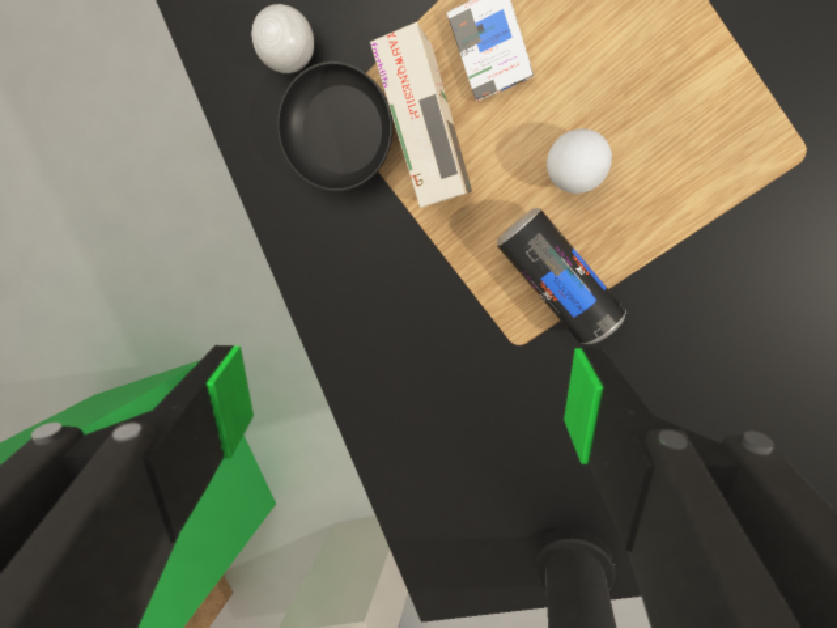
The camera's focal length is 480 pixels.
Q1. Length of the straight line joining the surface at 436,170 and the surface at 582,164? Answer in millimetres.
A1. 124

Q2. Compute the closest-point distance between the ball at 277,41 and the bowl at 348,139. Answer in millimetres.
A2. 7

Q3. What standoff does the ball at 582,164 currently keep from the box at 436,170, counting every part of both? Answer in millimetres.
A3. 73

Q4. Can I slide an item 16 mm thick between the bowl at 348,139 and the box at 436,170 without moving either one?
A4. No

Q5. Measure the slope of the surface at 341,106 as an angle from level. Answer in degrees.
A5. 0

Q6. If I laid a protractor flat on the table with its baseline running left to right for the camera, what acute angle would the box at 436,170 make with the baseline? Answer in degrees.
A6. 72

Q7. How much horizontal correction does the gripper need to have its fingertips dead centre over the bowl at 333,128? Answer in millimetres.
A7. 182

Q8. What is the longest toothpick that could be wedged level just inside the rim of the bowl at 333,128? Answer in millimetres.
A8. 113

